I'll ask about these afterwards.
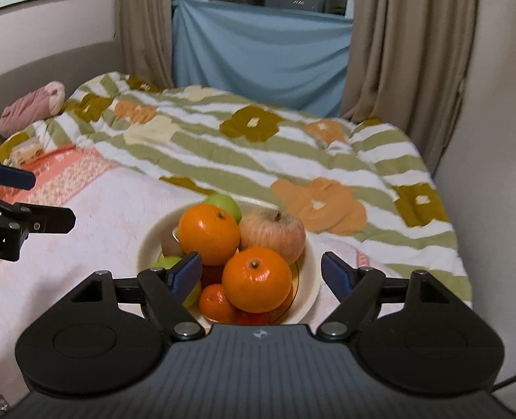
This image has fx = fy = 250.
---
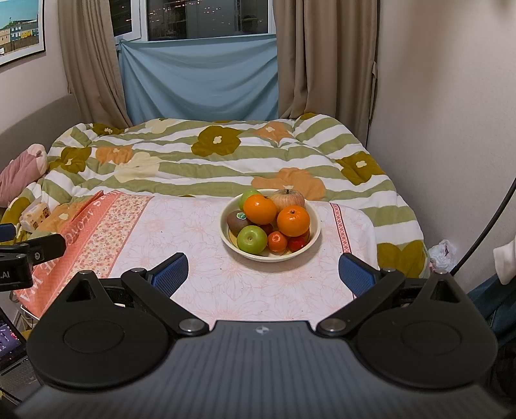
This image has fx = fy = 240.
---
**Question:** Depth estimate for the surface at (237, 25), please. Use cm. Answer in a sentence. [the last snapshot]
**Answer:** It's about 130.0 cm away.

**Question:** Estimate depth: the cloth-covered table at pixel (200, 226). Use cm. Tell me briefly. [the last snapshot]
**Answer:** 49.9 cm from the camera.

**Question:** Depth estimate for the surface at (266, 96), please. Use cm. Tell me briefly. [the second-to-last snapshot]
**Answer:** 142.4 cm.

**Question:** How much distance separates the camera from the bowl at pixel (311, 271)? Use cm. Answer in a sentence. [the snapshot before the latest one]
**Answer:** It's roughly 25.7 cm from the lens.

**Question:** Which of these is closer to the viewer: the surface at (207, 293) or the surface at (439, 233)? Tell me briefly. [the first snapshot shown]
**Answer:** Should be the surface at (207, 293).

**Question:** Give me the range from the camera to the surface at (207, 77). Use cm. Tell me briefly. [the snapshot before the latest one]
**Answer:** Close to 146.1 cm.

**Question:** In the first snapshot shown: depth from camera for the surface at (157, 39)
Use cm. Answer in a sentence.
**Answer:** The depth is 121.0 cm.

